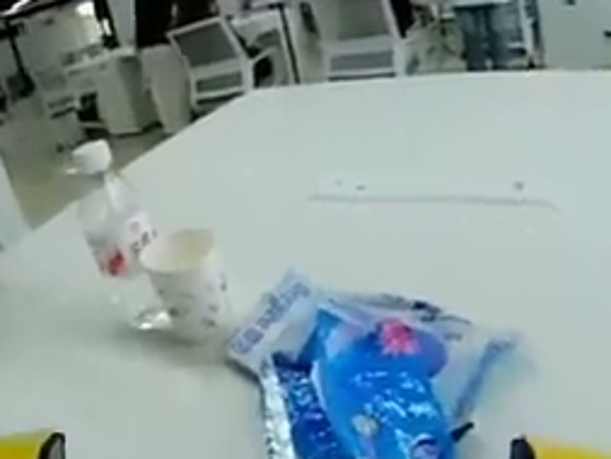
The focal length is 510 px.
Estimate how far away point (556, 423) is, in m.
0.267
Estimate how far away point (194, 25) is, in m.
2.868
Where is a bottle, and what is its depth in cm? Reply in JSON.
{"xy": [109, 216], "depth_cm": 41.4}
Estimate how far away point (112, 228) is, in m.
0.415
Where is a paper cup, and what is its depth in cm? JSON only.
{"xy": [179, 259], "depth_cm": 42.3}
